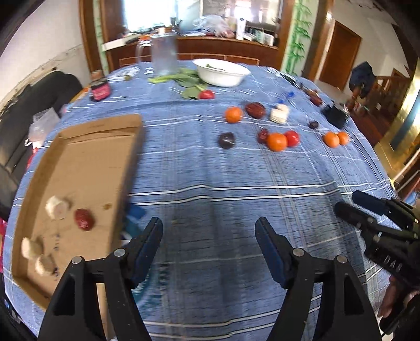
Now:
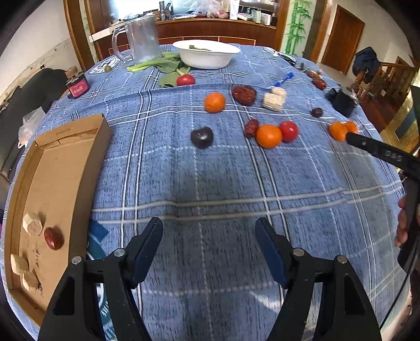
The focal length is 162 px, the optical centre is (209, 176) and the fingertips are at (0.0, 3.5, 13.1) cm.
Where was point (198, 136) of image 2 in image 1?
[223, 139]
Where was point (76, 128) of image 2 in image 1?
[110, 125]
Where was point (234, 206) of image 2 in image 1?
[254, 190]
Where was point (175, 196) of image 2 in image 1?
[208, 183]
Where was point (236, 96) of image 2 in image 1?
[249, 110]
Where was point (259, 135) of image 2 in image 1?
[269, 141]
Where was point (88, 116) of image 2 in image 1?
[123, 116]
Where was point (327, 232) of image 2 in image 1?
[326, 213]
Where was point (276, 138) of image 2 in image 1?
[282, 144]
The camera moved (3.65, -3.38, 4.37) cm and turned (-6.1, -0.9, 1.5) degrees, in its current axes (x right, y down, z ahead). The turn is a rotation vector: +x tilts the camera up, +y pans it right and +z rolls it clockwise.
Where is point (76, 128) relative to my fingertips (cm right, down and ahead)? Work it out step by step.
Same point in image 1: (110, 125)
Lens distortion: too large to triangulate
Estimated depth ≈ 18.0 cm
Right of the camera ≈ -20.7 cm
Down from the camera ≈ -7.4 cm
From the fingertips = (right, down, depth) − fingertips = (-20.7, -7.4, 18.0) − (0.0, 3.5, 13.1) = (-20.7, -10.9, 4.9) cm
Would closing now pinch that exact spot? no
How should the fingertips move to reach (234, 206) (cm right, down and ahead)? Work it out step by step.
Same point in image 1: (254, 190)
Lens distortion: small
With the camera's turn undone = (254, 190) rotated by (6.1, 0.9, -1.5) degrees = (257, 172)
Shift in y = 172 − 206 = -34 px
Pixels from centre = 172 − 176 = -4 px
Depth = (focal length × move down − pixels from centre × move ahead) / shift = (162 × (-3.38) − (-4) × 4.37) / (-34) = (-547.56 − (-17.48)) / (-34) = -530.08 / (-34) = 15.6 cm
Right of the camera = (x − centre x) × depth / focal length = (234 − 209) × 15.6 / 162 = 2.4 cm
Down from the camera = (y − centre y) × depth / focal length = (206 − 176) × 15.6 / 162 = 2.9 cm
From the fingertips = (right, down, depth) − fingertips = (2.4, 2.9, 15.6) − (0.0, 3.5, 13.1) = (2.4, -0.6, 2.5) cm
Would closing now pinch that exact spot? no
